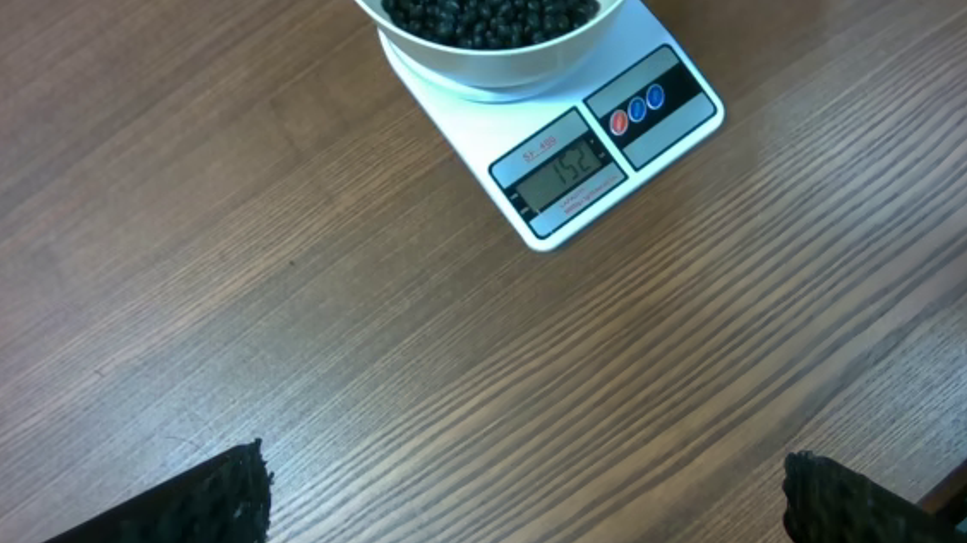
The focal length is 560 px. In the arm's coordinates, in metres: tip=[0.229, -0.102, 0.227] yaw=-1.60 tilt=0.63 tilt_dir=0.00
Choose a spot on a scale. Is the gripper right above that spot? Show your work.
Scale: at (566, 141)
Where the gripper would land: (545, 410)
Error right in the picture ≈ 0.011 m
Error up in the picture ≈ 0.159 m
Picture right, in the arm's axes = (cos(yaw), sin(yaw)) = (cos(-1.60), sin(-1.60)) = (-0.029, -1.000)
Picture up, in the arm's axes = (-sin(yaw), cos(yaw)) = (1.000, -0.029)
Move = error right × picture right + error up × picture up = 0.011 × (-0.029, -1.000) + 0.159 × (1.000, -0.029) = (0.159, -0.016) m
Target = tip + move = (0.229, -0.102) + (0.159, -0.016) = (0.388, -0.118) m
Distance to move = √(0.159² + (-0.016)²) = 0.160 m
Lined up (within 0.02 m)? 0.160 ≥ 0.02, so no
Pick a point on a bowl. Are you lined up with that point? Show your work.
Bowl: at (494, 69)
Where the gripper would land: (545, 410)
Error right in the picture ≈ -0.026 m
Error up in the picture ≈ 0.167 m
Picture right, in the arm's axes = (cos(yaw), sin(yaw)) = (cos(-1.60), sin(-1.60)) = (-0.029, -1.000)
Picture up, in the arm's axes = (-sin(yaw), cos(yaw)) = (1.000, -0.029)
Move = error right × picture right + error up × picture up = -0.026 × (-0.029, -1.000) + 0.167 × (1.000, -0.029) = (0.168, 0.021) m
Target = tip + move = (0.229, -0.102) + (0.168, 0.021) = (0.397, -0.081) m
Distance to move = √(0.168² + 0.021²) = 0.169 m
Lined up (within 0.02 m)? 0.169 ≥ 0.02, so no
